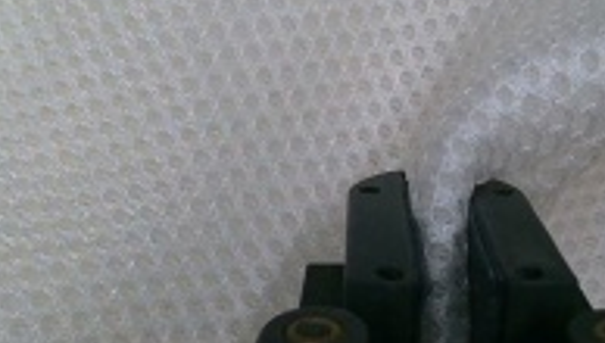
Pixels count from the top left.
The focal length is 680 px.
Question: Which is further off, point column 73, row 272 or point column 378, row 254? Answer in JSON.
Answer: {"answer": "point column 73, row 272"}

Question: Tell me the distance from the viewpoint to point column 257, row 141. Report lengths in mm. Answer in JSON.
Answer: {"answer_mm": 130}

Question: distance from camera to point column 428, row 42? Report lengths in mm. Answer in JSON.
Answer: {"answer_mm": 136}

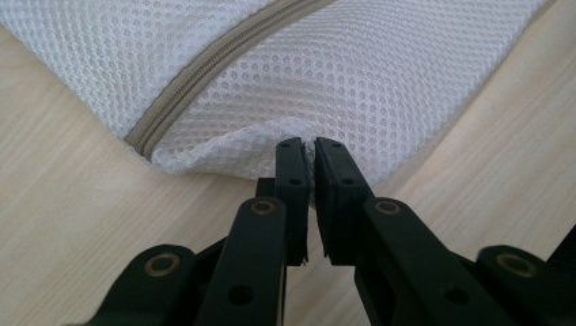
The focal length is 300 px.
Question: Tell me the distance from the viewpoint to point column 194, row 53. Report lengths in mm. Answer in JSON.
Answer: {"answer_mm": 119}

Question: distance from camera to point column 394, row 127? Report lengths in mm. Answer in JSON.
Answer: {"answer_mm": 120}

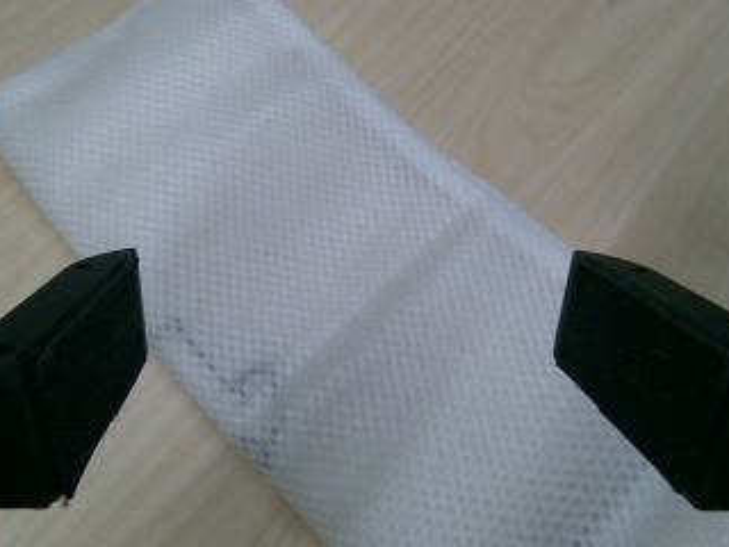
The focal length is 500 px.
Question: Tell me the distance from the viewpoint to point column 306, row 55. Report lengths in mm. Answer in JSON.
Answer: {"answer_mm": 246}

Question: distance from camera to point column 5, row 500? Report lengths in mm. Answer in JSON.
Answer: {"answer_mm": 63}

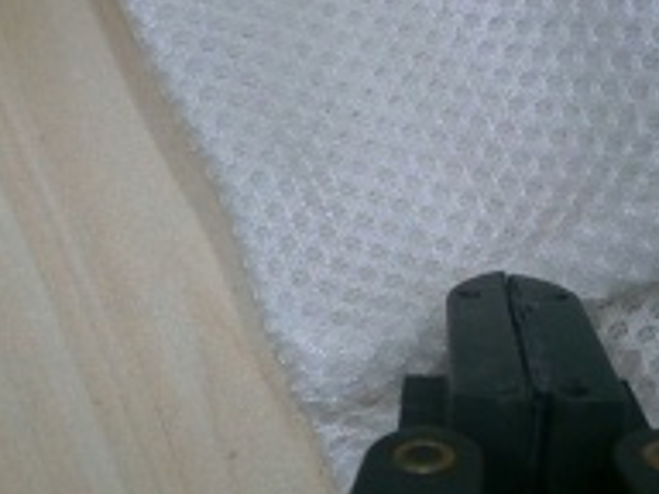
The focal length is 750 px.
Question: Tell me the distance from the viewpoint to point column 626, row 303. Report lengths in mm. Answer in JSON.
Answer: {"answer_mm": 95}

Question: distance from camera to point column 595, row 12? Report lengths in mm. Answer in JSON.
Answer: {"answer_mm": 111}

